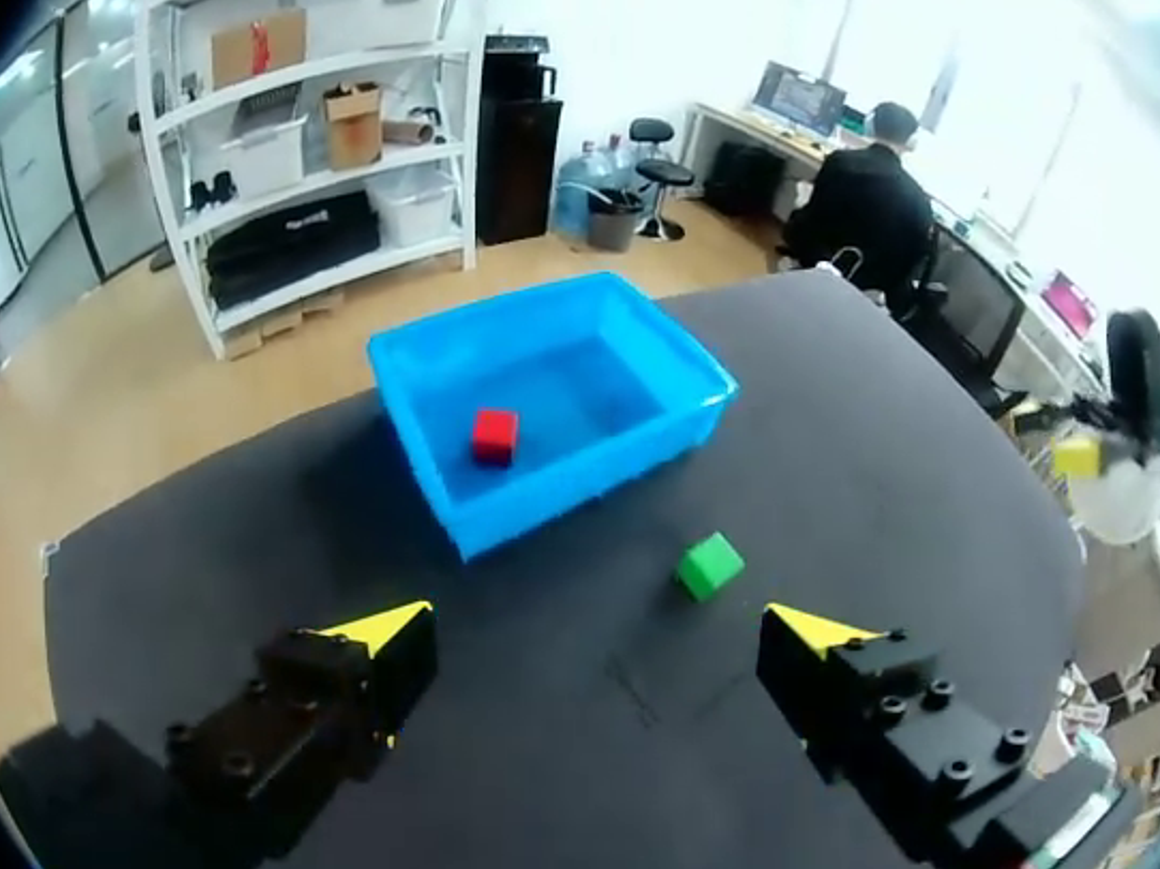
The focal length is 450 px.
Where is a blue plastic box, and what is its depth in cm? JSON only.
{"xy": [576, 493], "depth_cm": 29.8}
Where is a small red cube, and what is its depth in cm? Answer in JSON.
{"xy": [495, 435], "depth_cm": 30.3}
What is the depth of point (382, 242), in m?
1.512
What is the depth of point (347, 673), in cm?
6.3
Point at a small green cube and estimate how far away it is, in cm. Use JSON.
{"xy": [705, 561], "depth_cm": 27.4}
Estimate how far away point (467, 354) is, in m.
0.354
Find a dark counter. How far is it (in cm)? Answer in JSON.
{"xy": [897, 480], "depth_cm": 38.7}
